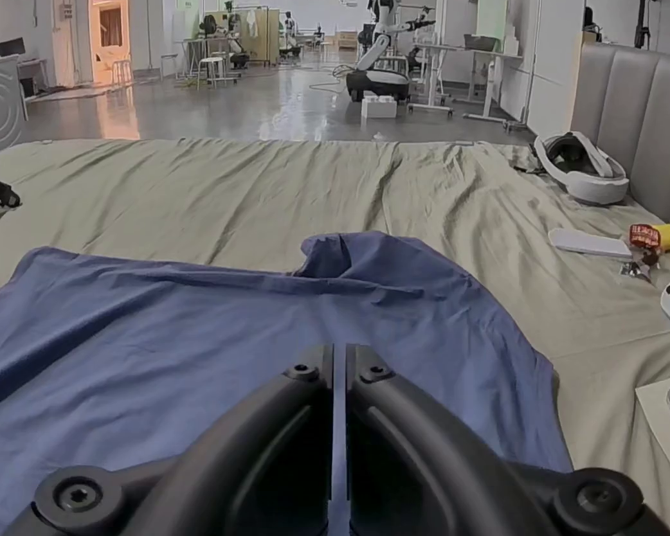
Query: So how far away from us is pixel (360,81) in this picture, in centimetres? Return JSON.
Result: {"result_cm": 360.8}
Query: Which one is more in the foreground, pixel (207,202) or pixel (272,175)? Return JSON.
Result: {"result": "pixel (207,202)"}
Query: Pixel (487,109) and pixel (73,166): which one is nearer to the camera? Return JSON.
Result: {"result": "pixel (73,166)"}
